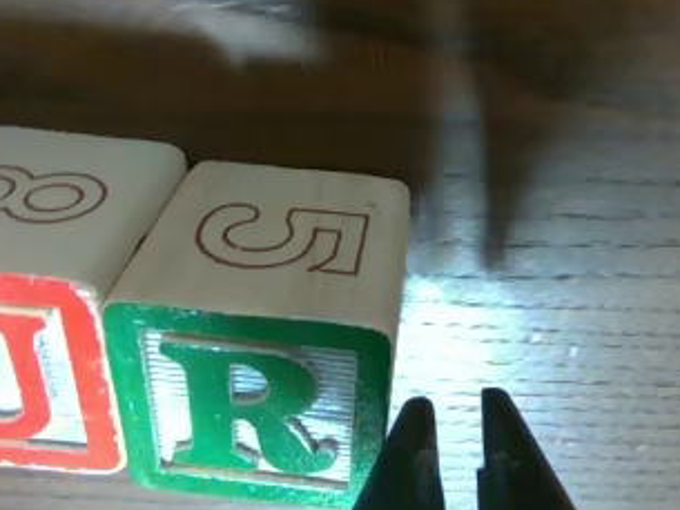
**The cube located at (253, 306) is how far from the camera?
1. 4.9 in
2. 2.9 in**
2

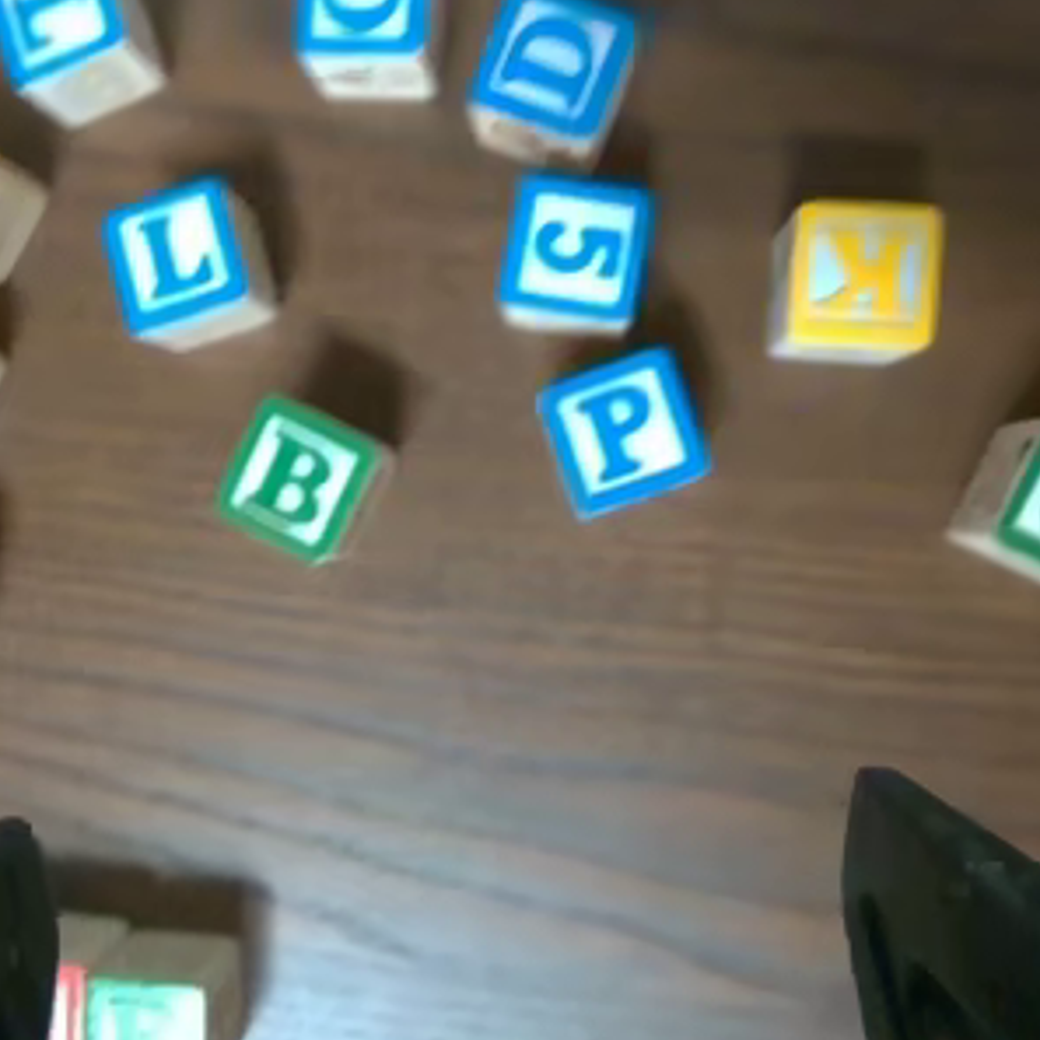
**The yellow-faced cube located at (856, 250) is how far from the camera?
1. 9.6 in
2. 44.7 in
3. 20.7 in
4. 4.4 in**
1

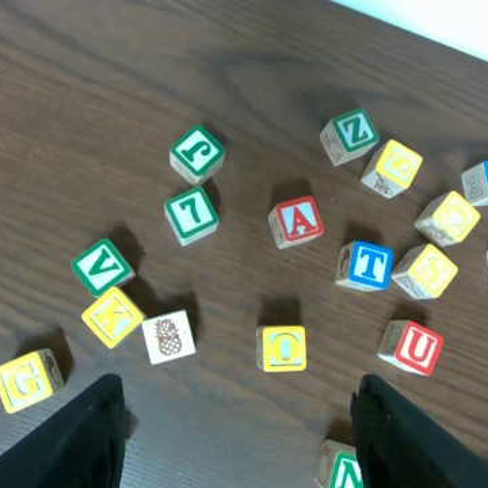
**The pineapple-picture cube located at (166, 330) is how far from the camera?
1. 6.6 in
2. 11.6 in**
2

